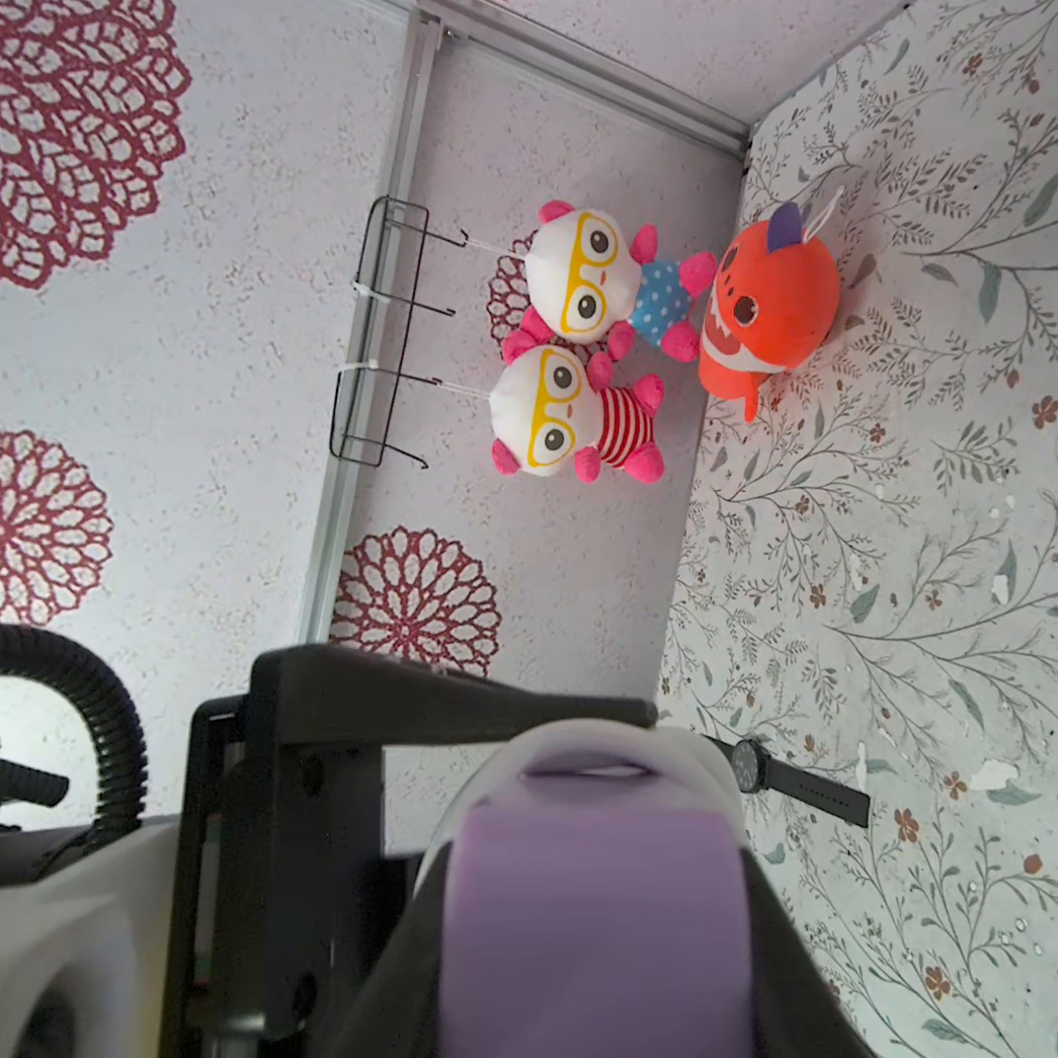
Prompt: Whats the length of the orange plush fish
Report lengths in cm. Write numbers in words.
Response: sixteen centimetres

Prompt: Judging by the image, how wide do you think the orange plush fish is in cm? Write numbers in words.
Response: ten centimetres

